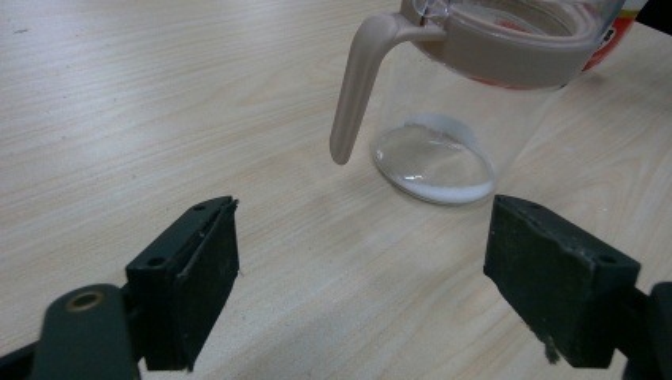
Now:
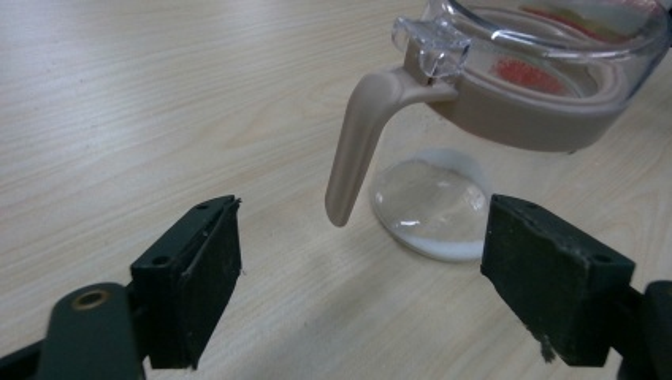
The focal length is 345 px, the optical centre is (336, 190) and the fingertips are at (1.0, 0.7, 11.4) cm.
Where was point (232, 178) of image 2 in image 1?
[244, 130]
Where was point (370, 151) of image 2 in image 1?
[369, 84]
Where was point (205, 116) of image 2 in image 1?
[219, 78]
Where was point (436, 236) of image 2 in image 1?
[430, 182]
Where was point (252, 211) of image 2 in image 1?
[262, 157]
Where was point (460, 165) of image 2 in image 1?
[453, 130]
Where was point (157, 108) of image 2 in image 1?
[174, 71]
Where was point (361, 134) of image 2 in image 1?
[362, 69]
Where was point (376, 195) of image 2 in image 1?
[377, 151]
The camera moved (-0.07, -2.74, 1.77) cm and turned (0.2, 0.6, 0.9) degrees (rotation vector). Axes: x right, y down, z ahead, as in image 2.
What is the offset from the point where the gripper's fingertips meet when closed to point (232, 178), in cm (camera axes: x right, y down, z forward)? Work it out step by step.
Same point in image 1: (244, 130)
Lens distortion: small
Corrected for the turn = (244, 130) rotated by (-0.2, -0.6, -0.9) degrees = (239, 133)
Parallax in y = 133 - 178 = -45 px
Pixels from centre = 133 - 190 = -57 px
Depth = (focal length * move down - pixels from centre * move ahead) / parallax = (345 * (-2.74) - (-57) * 1.77) / (-45) = (-945.3 - (-100.89)) / (-45) = -844.41 / (-45) = 18.8 cm
Right of the camera = (x - centre x) * depth / focal length = (232 - 336) * 18.8 / 345 = -5.7 cm
Down from the camera = (y - centre y) * depth / focal length = (178 - 190) * 18.8 / 345 = -0.7 cm
Offset = (right, down, depth) - fingertips = (-5.7, -0.7, 18.8) - (1.0, 0.7, 11.4) = (-6.7, -1.4, 7.4) cm
Between the fingers? no
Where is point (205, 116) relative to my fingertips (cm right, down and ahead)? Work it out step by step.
Same point in image 1: (219, 78)
Lens distortion: small
Corrected for the turn = (219, 78) rotated by (-0.2, -0.6, -0.9) degrees = (213, 81)
Parallax in y = 81 - 116 = -35 px
Pixels from centre = 81 - 190 = -109 px
Depth = (focal length * move down - pixels from centre * move ahead) / parallax = (345 * (-2.74) - (-109) * 1.77) / (-35) = (-945.3 - (-192.93)) / (-35) = -752.37 / (-35) = 21.5 cm
Right of the camera = (x - centre x) * depth / focal length = (205 - 336) * 21.5 / 345 = -8.2 cm
Down from the camera = (y - centre y) * depth / focal length = (116 - 190) * 21.5 / 345 = -4.6 cm
Offset = (right, down, depth) - fingertips = (-8.2, -4.6, 21.5) - (1.0, 0.7, 11.4) = (-9.2, -5.3, 10.1) cm
Between the fingers? no
